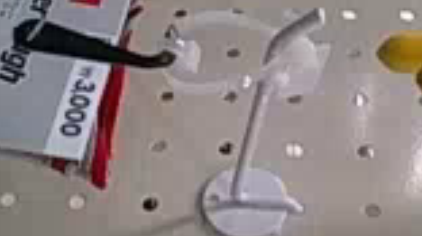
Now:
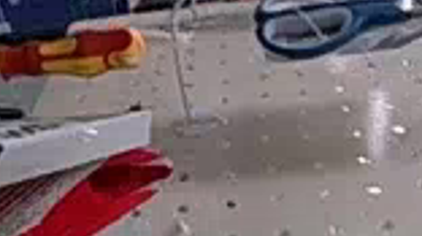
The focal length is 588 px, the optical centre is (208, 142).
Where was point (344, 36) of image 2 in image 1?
out of view
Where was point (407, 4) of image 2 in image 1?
out of view
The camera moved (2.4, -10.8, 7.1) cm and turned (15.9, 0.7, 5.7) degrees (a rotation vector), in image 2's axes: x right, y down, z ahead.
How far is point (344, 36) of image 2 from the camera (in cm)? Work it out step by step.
In image 1: out of view, so can't triangulate
Depth by eye ≈ 34.2 cm
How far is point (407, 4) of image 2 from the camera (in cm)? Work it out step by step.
In image 1: out of view, so can't triangulate
Depth by eye ≈ 35.8 cm
